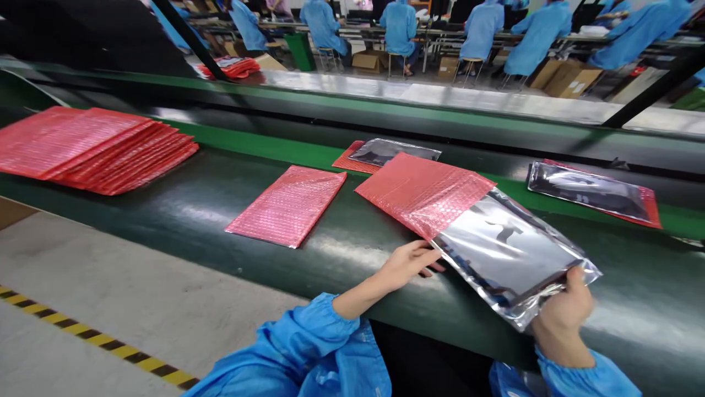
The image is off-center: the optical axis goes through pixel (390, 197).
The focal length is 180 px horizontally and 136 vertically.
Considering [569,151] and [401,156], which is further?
[569,151]

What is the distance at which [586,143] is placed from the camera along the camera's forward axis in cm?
75.3

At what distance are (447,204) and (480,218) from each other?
6.3 cm

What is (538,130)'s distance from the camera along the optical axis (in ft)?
2.53

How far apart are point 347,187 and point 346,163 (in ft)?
0.39

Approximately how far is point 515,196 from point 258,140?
911 millimetres

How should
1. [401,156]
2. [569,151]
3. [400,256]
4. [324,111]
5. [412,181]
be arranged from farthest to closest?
1. [324,111]
2. [569,151]
3. [401,156]
4. [412,181]
5. [400,256]

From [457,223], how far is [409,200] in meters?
0.10

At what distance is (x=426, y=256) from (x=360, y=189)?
28.5 cm

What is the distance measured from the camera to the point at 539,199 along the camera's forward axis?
495 mm

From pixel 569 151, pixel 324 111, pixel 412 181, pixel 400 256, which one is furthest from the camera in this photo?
pixel 324 111

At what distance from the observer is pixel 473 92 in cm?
274.4

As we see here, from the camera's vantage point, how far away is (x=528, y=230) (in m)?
0.30

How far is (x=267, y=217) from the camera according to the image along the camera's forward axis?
436 millimetres

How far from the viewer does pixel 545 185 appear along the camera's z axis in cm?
53.1

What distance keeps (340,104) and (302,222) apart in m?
0.80

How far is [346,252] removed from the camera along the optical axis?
1.297 feet

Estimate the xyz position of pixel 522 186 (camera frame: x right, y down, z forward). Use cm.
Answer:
(39.6, -4.3, 55.0)

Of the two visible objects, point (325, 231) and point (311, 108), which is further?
point (311, 108)

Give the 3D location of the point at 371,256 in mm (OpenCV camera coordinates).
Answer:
(-41, 169, 394)

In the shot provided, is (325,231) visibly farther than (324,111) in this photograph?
No

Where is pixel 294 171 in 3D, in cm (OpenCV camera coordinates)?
(-28.2, -9.6, 53.3)

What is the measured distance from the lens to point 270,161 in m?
0.57
